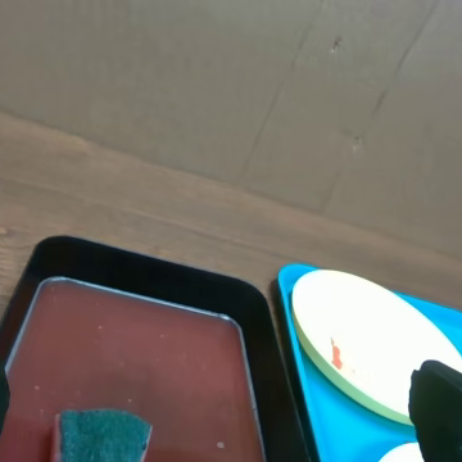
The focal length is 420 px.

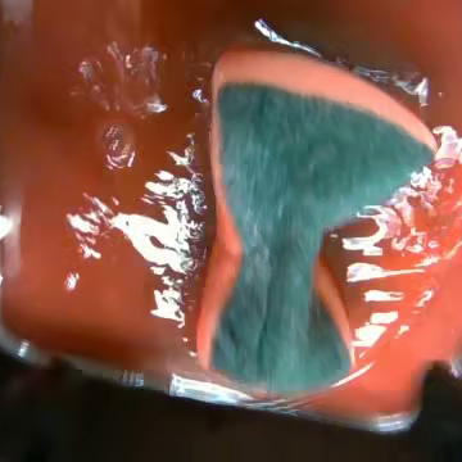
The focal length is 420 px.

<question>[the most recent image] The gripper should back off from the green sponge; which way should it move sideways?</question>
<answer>Left.</answer>
